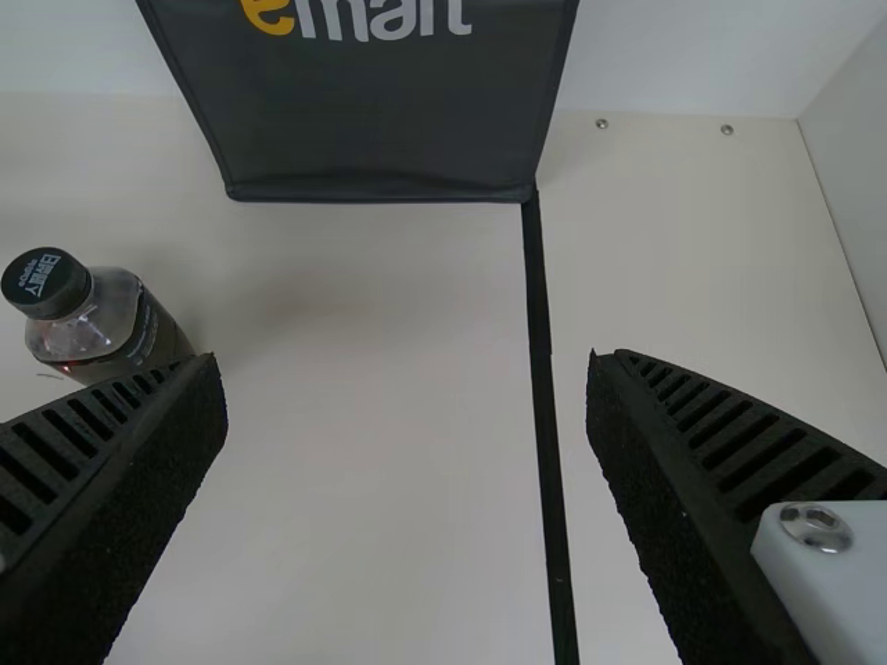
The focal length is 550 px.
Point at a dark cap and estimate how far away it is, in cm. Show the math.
Location: (47, 283)
Endpoints: (16, 260), (76, 307)
Size in pixels = √((76 - 16)² + (307 - 260)²) = 76 px
Real size ≈ 4.1 cm
Depth = focal length × real size / size in pixels = 550 × 4.1 / 76 = 29.7 cm
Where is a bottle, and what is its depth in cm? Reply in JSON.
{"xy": [97, 326], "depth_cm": 32.6}
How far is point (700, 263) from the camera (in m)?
0.520
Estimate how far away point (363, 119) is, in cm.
43.4
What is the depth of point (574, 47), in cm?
53.1
